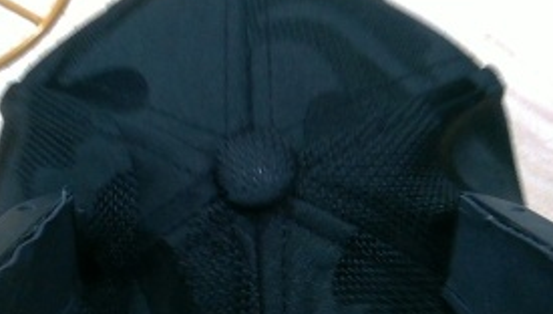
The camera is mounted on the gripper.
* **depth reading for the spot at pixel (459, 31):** 258 millimetres
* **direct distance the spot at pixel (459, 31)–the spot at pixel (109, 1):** 197 millimetres
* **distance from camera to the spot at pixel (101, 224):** 87 millimetres
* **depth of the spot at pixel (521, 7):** 266 millimetres
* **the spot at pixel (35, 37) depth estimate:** 235 millimetres
